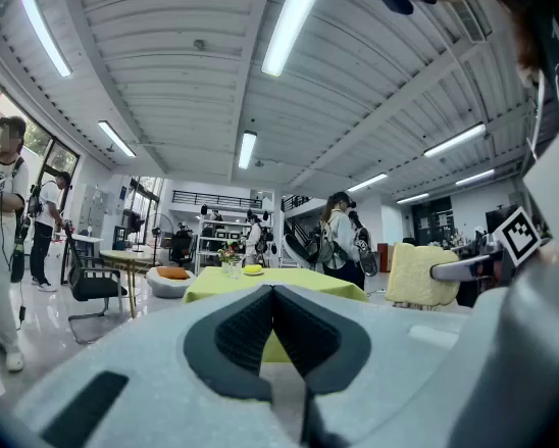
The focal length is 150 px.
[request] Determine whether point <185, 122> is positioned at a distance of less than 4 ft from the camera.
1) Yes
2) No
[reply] 2
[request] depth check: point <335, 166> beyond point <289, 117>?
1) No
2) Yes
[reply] 2
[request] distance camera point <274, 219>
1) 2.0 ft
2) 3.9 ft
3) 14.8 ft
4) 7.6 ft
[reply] 3
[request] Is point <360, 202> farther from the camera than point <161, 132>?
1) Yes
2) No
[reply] 1
